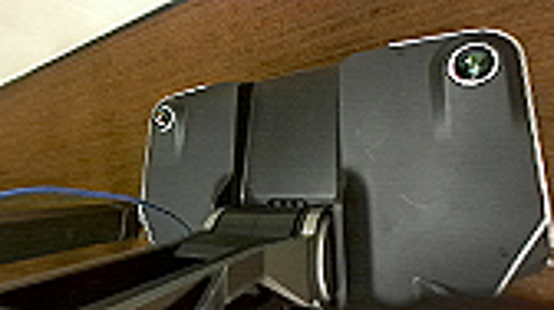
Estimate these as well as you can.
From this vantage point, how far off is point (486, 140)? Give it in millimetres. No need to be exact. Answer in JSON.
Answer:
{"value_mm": 375}
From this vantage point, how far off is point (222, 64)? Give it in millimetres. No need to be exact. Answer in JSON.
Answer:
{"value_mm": 868}
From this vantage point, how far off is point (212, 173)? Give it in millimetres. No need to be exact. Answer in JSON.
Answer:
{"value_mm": 550}
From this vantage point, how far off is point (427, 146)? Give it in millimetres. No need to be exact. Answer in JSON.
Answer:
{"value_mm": 401}
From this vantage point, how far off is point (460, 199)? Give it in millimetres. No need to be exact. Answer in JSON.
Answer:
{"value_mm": 376}
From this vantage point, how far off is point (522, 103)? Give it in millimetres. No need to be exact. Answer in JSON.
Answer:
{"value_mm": 364}
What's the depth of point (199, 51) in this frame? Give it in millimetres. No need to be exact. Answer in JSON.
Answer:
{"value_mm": 907}
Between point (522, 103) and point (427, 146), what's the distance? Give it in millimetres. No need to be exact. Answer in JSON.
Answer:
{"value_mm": 117}
